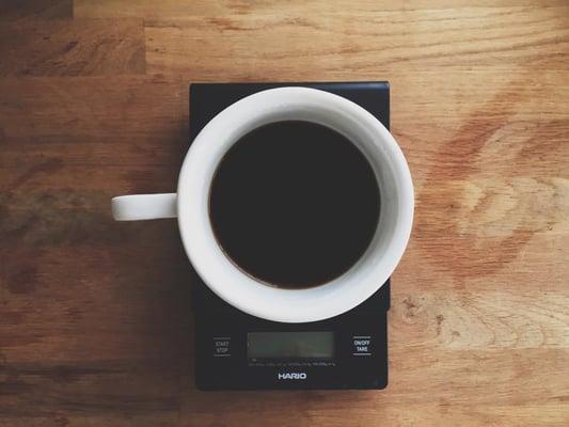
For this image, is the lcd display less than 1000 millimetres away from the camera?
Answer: Yes
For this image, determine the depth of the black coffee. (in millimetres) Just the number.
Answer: 724
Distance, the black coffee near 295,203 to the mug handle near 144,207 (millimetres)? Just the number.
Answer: 100
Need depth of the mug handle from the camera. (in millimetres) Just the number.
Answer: 666
